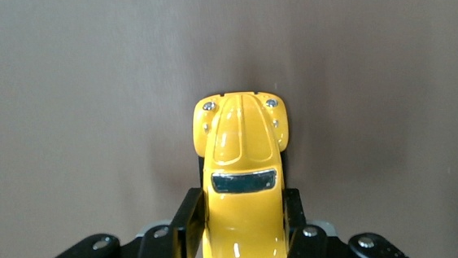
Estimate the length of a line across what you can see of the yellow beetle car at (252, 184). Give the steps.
Physical size ≈ 3.6 cm
Edge pixels: (202, 184), (283, 184)
Size in the image = 283 − 202 = 81 px
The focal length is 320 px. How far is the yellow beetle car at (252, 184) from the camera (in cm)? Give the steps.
Depth = focal length × physical size / size in the image = 320 × 3.6 / 81 = 14.2 cm
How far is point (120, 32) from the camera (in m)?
0.160
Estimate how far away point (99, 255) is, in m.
0.103
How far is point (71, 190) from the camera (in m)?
0.166
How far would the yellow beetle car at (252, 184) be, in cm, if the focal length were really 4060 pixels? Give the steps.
Depth = focal length × physical size / size in the image = 4060 × 3.6 / 81 = 180.4 cm
